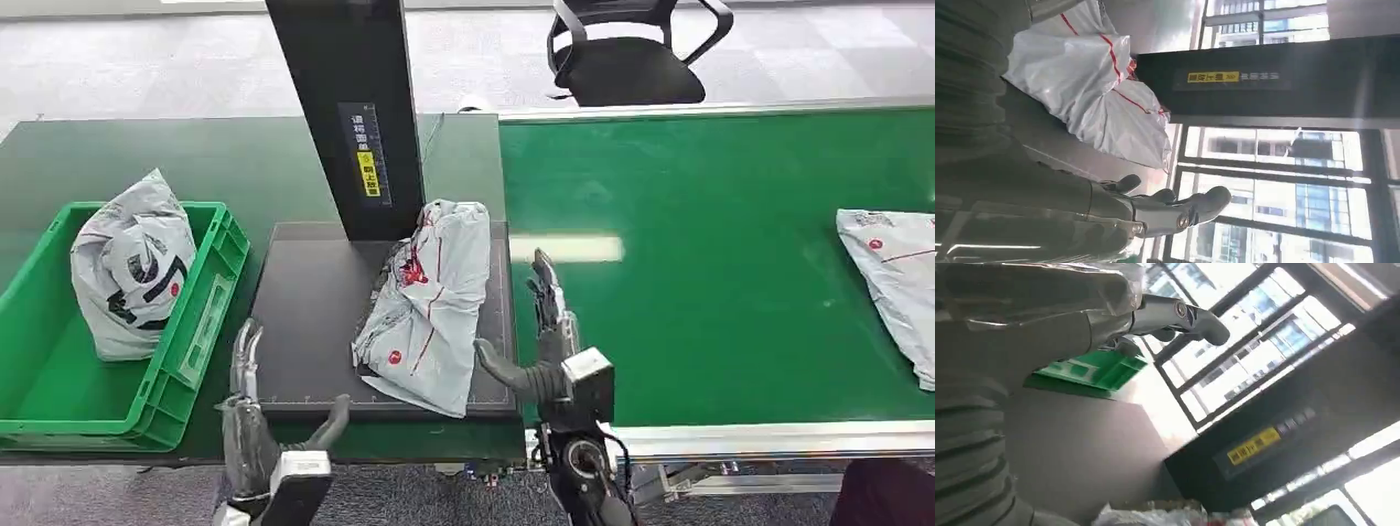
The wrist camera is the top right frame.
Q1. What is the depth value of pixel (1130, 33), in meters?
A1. 0.468 m

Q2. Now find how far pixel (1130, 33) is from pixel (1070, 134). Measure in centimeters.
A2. 25.3 cm

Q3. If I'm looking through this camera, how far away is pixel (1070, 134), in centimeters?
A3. 32.6 cm

